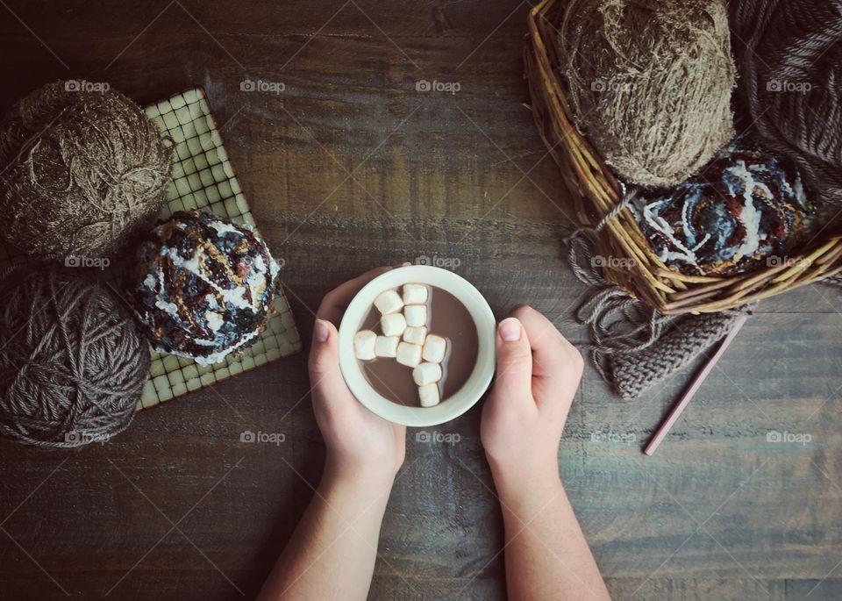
In this picture, how far from the camera is the white ceramic mug, in cm? Digits only.
57.0
camera to the multicolored yarn ball near (730, 214) distance pls
In cm, please. Digits only.
55.9
Of the marshmallow pile and point (599, 425), which one is farther from the camera?
point (599, 425)
Work out how far point (821, 17) is from the camera's viewpoint. In cm, please. Digits only.
49.3
Judge whether point (82, 17) lies more than 100 centimeters away from the camera. True or false?
false
What distance is there between point (599, 425) and the marshmallow pile near (406, 339), in cm? Digits only.
19.3
What is the depth value of point (788, 411), in cm? Digits only.
66.9
